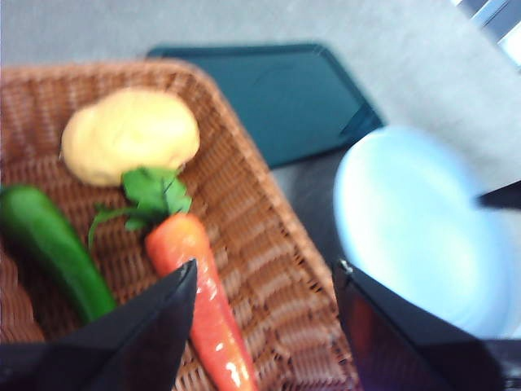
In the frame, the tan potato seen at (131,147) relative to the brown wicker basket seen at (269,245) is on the left.
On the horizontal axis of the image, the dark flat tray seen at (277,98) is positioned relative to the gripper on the right.
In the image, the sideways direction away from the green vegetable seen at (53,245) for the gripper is right.
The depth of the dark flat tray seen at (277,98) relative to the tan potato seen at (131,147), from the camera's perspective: farther.
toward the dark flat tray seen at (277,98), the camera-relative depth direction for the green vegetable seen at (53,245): farther
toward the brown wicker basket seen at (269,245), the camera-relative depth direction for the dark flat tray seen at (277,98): closer
